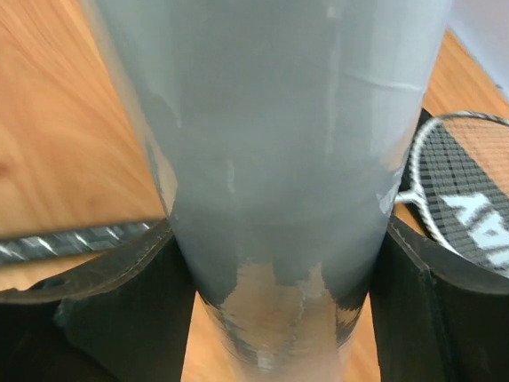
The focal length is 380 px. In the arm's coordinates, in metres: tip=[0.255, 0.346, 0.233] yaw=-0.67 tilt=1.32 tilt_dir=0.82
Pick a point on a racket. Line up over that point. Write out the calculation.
Racket: pixel (489, 194)
Where the gripper would land: (267, 212)
Gap right in the picture ≈ 0.337 m
Gap up in the picture ≈ 0.118 m
Picture right, in the arm's axes = (cos(yaw), sin(yaw)) = (cos(-0.67), sin(-0.67)) = (0.784, -0.621)
Picture up, in the arm's axes = (-sin(yaw), cos(yaw)) = (0.621, 0.784)
Move = gap right × picture right + gap up × picture up = 0.337 × (0.784, -0.621) + 0.118 × (0.621, 0.784) = (0.337, -0.117) m
Target = tip + move = (0.255, 0.346) + (0.337, -0.117) = (0.592, 0.229) m
Length of the move = √(0.337² + (-0.117)²) = 0.357 m
Already lined up (within 0.02 m)? 0.357 ≥ 0.02, so no
